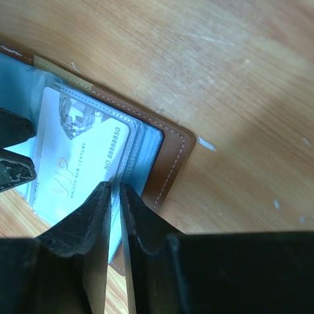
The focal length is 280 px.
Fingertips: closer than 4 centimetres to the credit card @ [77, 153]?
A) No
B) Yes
B
